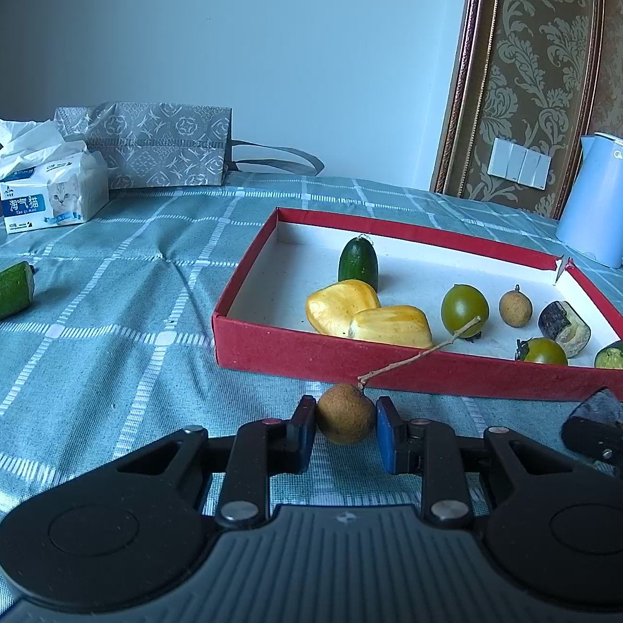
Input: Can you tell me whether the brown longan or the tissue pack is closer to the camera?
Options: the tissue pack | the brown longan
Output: the brown longan
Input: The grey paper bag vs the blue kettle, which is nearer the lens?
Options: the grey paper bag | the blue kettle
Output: the grey paper bag
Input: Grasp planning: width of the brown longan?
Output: 2.4cm
